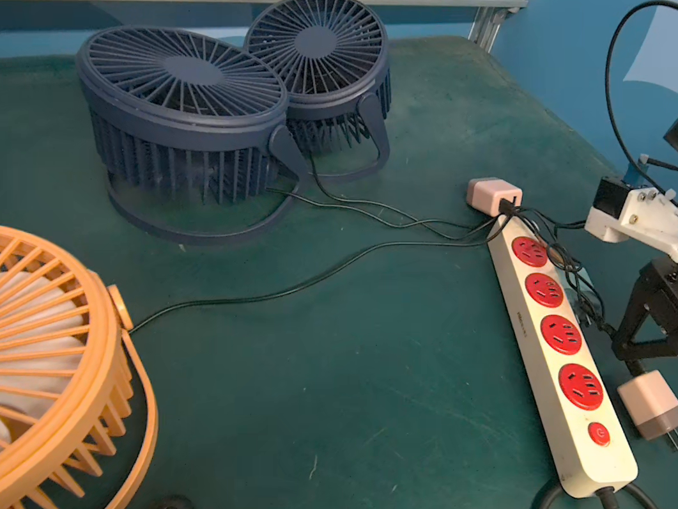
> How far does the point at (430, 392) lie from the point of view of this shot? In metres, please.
0.300 m
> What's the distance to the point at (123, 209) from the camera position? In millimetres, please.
352 mm
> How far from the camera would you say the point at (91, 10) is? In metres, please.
0.460 m
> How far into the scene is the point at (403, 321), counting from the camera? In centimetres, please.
33.3 cm
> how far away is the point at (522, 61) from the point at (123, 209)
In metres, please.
0.609 m
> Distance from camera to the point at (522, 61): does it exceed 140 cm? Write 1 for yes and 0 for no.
0
